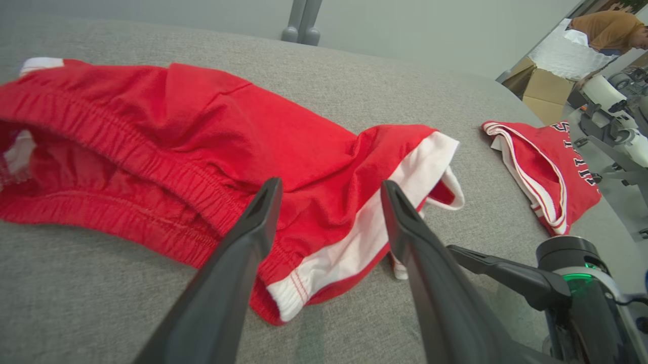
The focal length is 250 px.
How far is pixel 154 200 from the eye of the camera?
0.438ft

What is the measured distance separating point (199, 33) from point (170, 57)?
0.056 m

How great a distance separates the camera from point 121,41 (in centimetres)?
20.5

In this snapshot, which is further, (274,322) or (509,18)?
(509,18)

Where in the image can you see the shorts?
(177, 126)

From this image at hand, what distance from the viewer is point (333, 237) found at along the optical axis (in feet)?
0.467

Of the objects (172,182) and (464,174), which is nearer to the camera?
(172,182)

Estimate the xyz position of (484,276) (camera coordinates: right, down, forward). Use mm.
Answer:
(133, 86, 202)

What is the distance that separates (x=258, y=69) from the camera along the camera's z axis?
0.243 meters

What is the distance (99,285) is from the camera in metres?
0.116

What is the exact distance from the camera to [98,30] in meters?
0.204

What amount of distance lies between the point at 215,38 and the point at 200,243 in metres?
0.218

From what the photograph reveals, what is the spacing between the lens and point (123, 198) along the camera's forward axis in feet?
0.422

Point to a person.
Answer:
(607, 30)

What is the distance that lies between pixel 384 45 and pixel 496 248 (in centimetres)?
60.5

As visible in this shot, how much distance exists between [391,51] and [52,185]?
2.431 feet

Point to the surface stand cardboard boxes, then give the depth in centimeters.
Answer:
(542,85), 101.6 centimeters

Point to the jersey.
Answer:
(536, 167)

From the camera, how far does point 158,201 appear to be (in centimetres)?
13.4

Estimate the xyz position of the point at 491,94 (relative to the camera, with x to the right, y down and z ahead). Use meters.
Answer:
(0.297, -0.141, 0.432)

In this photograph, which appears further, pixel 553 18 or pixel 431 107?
pixel 553 18
